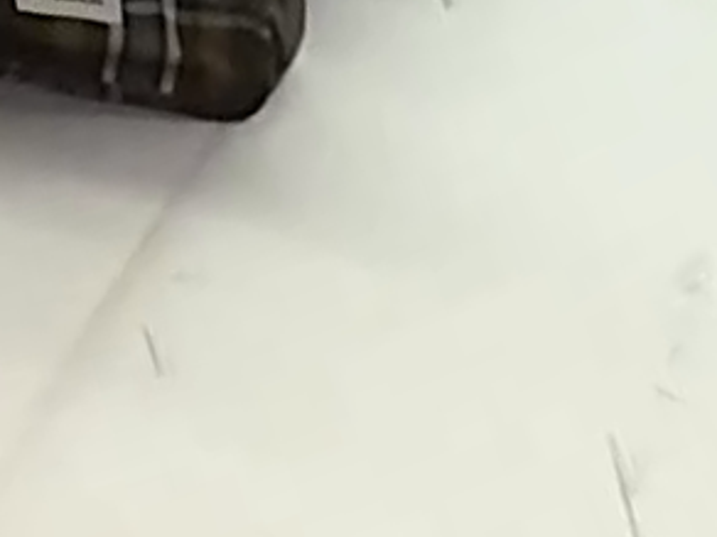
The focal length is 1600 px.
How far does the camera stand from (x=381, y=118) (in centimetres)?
74.0

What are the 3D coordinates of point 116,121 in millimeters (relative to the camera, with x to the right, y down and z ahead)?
(-112, -68, 734)

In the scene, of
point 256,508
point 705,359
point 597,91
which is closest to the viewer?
point 256,508

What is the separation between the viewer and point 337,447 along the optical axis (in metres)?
0.626

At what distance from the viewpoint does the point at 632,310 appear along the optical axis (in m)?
0.679

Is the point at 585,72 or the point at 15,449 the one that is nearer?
the point at 15,449

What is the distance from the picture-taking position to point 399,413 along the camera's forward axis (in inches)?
25.13

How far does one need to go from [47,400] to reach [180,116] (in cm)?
16.9

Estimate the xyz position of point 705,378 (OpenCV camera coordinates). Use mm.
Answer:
(139, 44, 667)

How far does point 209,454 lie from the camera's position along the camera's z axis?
0.617 m

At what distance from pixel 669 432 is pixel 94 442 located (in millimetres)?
223

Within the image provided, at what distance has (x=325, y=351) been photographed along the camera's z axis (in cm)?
65.5

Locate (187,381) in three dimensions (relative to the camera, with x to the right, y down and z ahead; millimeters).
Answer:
(-69, 45, 642)

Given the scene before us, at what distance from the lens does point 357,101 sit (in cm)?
74.6

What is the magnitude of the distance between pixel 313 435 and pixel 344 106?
17.9 centimetres

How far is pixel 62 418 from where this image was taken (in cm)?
62.8

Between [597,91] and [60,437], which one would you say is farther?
[597,91]

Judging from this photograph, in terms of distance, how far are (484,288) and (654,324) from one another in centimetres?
7.0

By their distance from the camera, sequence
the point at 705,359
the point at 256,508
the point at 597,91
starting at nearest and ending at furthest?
the point at 256,508 → the point at 705,359 → the point at 597,91

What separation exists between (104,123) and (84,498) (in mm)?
204

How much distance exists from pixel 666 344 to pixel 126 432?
8.84 inches

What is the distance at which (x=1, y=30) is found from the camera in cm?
72.7

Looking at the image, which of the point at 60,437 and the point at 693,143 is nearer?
the point at 60,437
